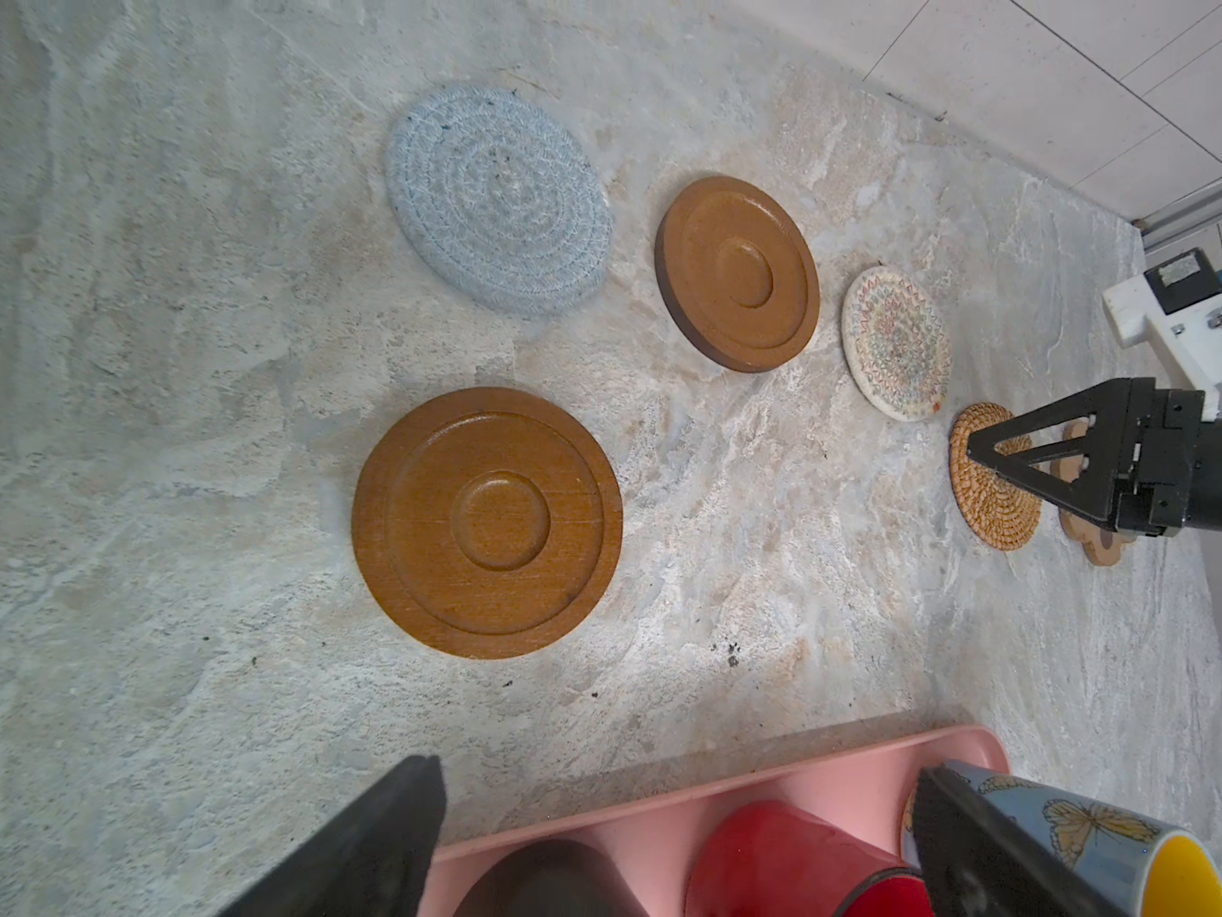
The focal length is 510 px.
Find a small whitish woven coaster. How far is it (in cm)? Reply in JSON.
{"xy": [896, 345], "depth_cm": 36.1}
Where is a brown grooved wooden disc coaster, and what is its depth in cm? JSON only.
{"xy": [488, 504], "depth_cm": 22.4}
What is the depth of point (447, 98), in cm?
24.3
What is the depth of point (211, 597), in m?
0.184
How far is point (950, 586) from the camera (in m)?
0.358
